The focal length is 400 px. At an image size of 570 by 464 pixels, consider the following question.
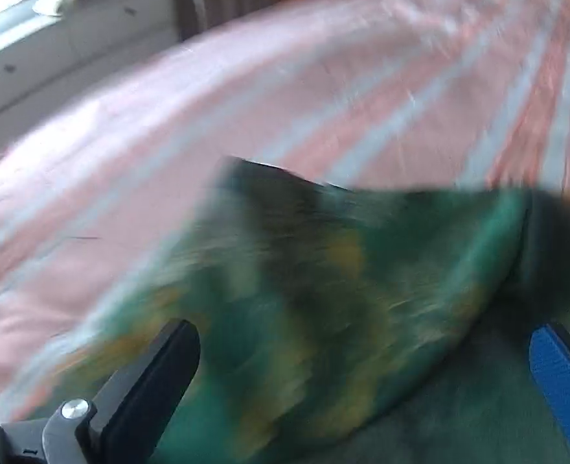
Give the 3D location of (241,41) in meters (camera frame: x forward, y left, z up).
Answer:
(0.763, 0.104, 0.389)

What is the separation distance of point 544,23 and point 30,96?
6.360 ft

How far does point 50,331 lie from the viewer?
0.301m

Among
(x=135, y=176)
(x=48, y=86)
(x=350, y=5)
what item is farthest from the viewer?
(x=48, y=86)

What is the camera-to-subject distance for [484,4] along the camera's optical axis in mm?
883

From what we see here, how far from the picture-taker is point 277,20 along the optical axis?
34.06 inches

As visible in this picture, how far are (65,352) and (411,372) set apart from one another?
26.6 cm

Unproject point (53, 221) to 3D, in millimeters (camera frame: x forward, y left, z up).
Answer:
(405, 270, 8)

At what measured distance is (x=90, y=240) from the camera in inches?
14.88

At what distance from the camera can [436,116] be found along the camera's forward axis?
49.0 cm

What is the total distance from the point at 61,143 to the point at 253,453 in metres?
0.547

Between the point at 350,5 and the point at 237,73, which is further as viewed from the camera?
the point at 350,5

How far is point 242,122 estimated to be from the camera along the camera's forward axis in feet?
1.684

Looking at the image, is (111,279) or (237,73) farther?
(237,73)

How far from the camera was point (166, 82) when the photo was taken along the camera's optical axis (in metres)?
0.653

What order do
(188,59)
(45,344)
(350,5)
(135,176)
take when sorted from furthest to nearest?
(350,5) > (188,59) > (135,176) > (45,344)

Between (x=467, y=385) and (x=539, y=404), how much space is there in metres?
0.048

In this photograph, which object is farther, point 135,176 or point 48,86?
point 48,86

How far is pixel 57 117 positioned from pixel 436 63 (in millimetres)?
706

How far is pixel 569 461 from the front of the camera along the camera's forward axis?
0.515ft

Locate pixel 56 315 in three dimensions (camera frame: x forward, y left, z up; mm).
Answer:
(313, 210, -75)

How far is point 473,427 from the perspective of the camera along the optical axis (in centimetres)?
18.8

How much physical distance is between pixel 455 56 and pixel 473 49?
6.4 cm
